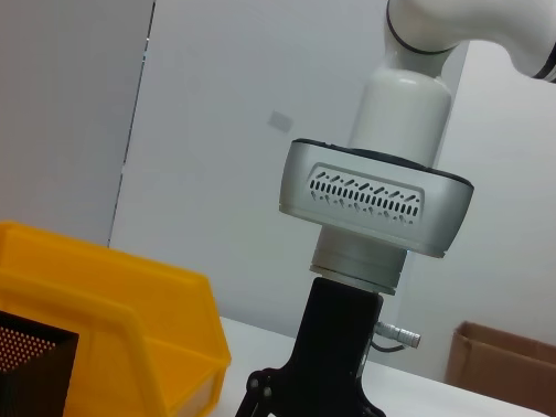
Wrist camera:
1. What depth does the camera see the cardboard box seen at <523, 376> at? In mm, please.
2340 millimetres from the camera.
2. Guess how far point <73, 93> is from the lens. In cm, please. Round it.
Roughly 72 centimetres from the viewpoint.
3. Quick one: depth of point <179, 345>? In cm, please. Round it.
I'd estimate 53 centimetres.
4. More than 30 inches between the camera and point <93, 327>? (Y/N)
N
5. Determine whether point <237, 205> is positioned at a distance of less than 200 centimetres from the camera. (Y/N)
Y
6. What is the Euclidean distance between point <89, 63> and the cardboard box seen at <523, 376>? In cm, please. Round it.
About 205 centimetres apart.
